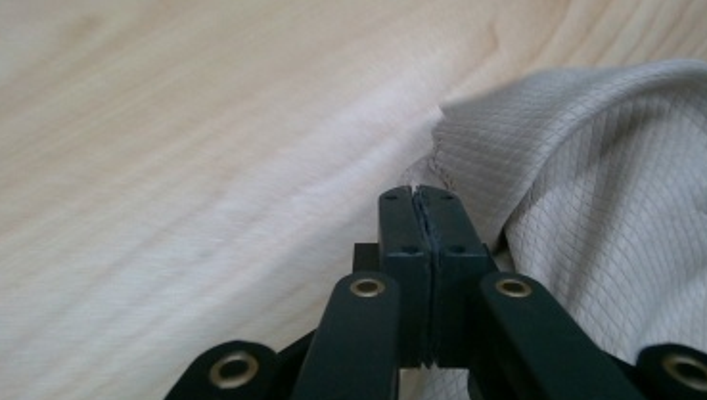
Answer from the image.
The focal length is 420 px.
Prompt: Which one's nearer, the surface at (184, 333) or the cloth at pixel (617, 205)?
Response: the cloth at pixel (617, 205)

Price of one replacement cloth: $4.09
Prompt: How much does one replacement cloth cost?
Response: $4.09

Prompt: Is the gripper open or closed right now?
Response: It's closed

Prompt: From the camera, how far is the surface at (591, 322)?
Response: 0.091 meters

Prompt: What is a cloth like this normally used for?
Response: A cloth is normally used for wiping or drying things.

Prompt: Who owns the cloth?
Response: Can't tell from the photo

